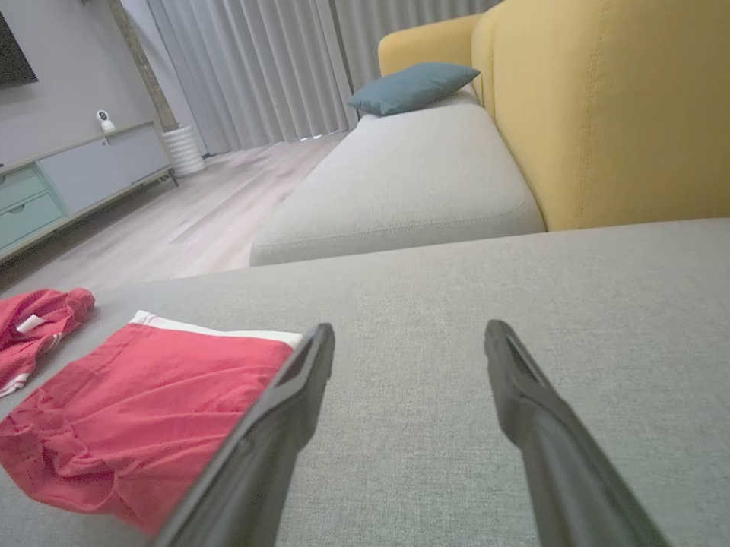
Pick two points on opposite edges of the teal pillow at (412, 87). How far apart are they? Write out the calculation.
Real size ≈ 52.3 cm
Edge pixels: (358, 109), (468, 66)
Size in pixels = √((468 - 358)² + (109 - 66)²) = 118 px
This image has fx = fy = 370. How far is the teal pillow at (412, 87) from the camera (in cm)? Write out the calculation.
Depth = focal length · real size / size in pixels = 370 · 52.3 / 118 = 164.0 cm
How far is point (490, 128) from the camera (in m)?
1.11
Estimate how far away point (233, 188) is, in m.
2.56
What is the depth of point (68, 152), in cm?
208.7
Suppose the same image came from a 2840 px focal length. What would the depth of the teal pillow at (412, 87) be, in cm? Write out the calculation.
Depth = focal length · real size / size in pixels = 2840 · 52.3 / 118 = 1258.7 cm
